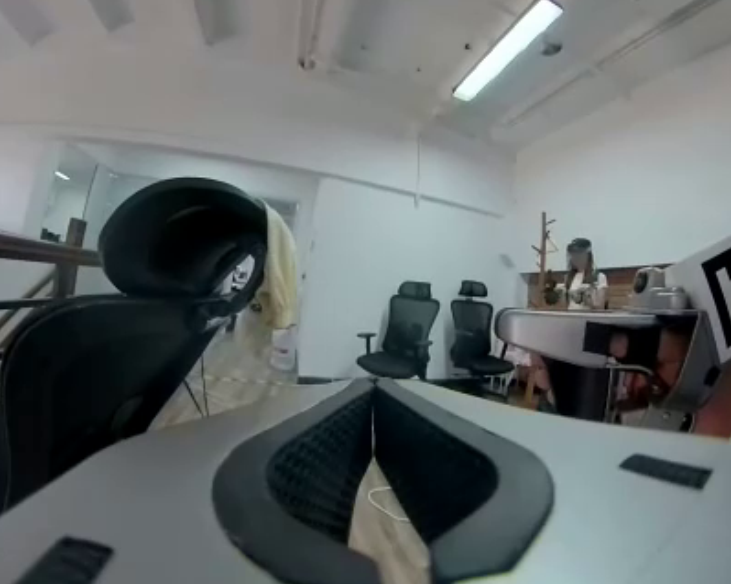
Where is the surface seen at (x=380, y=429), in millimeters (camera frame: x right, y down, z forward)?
(6, 54, 106)

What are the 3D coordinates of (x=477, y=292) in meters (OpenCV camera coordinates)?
(1.198, 0.023, 2.870)

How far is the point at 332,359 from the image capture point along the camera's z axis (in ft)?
9.56

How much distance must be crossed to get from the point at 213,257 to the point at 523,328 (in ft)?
1.27

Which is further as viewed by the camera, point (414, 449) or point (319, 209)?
point (319, 209)

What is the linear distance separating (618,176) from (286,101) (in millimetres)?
3550

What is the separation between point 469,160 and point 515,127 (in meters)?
0.77

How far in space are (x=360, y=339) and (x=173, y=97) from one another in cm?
337.3

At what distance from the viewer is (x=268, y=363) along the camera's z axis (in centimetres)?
333.3

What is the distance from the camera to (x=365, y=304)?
9.619ft

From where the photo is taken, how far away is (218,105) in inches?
92.09

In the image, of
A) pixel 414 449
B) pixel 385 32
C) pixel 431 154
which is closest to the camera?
pixel 414 449

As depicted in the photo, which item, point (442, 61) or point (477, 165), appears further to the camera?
point (477, 165)

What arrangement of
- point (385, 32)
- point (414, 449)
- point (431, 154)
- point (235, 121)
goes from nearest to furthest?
point (414, 449) → point (385, 32) → point (235, 121) → point (431, 154)

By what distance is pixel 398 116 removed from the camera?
277.6 cm

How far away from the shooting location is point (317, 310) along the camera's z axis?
112.46 inches

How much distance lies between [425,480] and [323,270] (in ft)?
9.17

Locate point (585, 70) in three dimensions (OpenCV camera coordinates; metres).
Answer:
(2.159, -2.039, 1.685)

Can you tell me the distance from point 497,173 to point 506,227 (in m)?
0.74

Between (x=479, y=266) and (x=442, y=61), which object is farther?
(x=479, y=266)

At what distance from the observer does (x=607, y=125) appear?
1.99 meters

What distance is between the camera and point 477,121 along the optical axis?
2964mm

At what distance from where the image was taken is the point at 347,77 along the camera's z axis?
2.57 m
